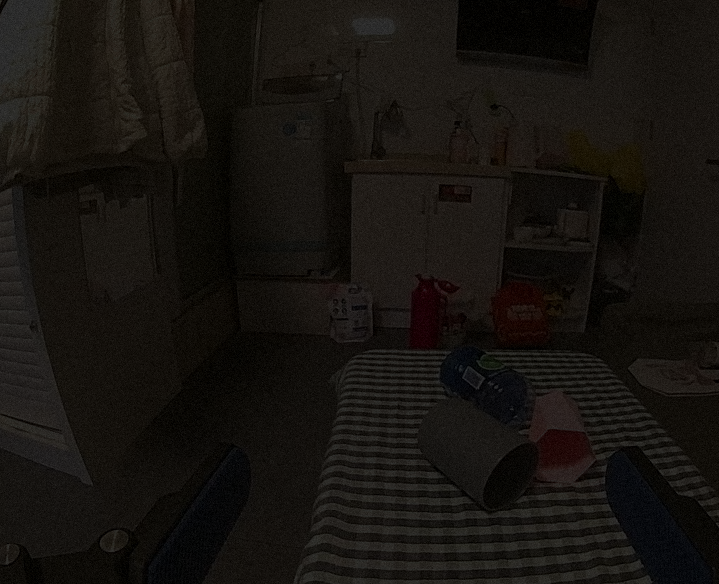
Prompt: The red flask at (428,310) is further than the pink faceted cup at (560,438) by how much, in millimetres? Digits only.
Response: 1351

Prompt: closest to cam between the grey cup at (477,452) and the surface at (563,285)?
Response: grey cup at (477,452)

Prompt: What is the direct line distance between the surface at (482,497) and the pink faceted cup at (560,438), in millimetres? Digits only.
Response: 102

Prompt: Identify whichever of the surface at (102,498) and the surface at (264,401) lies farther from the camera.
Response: surface at (264,401)

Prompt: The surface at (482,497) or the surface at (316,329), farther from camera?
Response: surface at (316,329)

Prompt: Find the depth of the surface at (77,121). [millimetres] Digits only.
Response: 752

